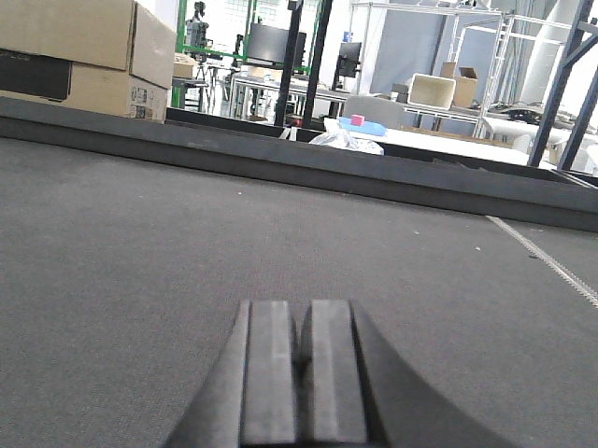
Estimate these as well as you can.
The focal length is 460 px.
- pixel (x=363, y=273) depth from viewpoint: 22.3 inches
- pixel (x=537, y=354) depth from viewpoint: 17.8 inches
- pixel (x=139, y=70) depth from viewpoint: 36.0 inches
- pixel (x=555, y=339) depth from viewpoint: 19.1 inches
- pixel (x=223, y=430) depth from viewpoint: 2.9 inches
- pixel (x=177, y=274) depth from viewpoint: 19.3 inches
